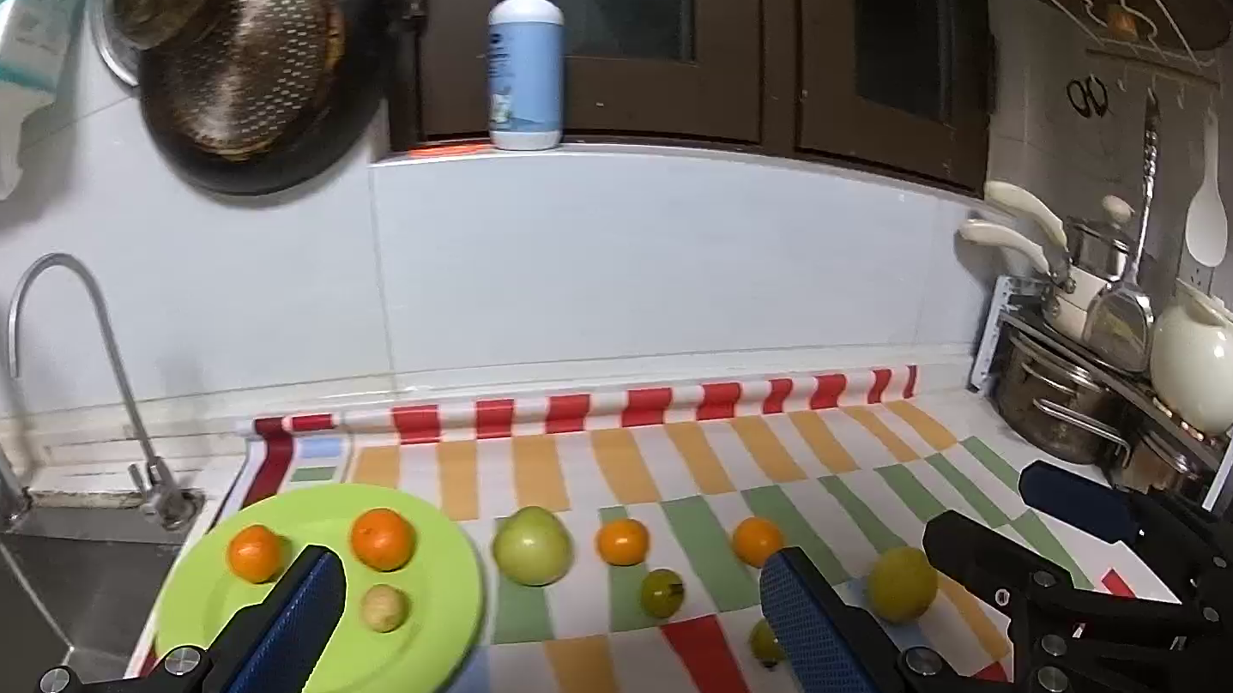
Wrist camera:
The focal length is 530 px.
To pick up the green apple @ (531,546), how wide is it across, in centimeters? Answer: About 4.9 centimeters.
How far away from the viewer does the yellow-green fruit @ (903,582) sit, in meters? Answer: About 0.258 meters.
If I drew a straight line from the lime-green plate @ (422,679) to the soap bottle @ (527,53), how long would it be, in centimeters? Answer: About 43.4 centimeters.
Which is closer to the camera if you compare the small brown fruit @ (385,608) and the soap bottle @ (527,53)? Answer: The small brown fruit.
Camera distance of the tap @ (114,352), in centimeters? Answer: About 30.6 centimeters.
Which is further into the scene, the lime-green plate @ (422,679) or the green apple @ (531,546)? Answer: The green apple.
